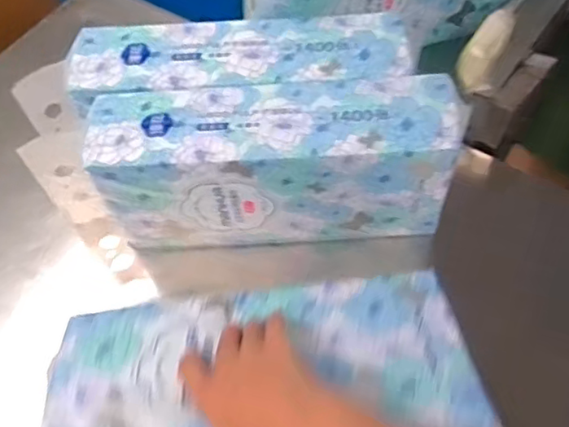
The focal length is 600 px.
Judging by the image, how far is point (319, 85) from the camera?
561 mm

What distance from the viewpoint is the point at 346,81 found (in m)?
0.563

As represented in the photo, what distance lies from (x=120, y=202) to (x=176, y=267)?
13.9 cm

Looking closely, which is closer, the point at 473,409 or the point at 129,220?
the point at 473,409

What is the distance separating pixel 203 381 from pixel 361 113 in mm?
272

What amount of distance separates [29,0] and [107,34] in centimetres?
44.9

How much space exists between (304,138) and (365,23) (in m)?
0.157

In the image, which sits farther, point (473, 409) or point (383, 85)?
point (383, 85)

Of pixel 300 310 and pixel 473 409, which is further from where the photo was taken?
pixel 300 310

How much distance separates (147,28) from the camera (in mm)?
613

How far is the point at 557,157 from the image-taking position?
1.857 metres

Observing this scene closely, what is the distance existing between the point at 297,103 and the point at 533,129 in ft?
5.272

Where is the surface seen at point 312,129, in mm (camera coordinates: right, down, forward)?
(25, -76, 536)

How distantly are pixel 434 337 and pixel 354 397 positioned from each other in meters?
0.085

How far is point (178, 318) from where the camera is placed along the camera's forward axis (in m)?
0.519

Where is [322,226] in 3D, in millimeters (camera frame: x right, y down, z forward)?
(41, 14, 635)

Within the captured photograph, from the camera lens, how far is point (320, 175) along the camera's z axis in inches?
21.29

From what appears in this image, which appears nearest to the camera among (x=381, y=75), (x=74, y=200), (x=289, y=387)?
(x=289, y=387)

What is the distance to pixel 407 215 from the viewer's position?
608 mm

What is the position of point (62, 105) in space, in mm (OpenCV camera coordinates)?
(-242, -117, 647)

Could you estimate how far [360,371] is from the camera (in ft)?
1.522

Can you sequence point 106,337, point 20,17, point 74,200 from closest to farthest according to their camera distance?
1. point 106,337
2. point 74,200
3. point 20,17

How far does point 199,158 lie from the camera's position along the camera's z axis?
1.738 ft
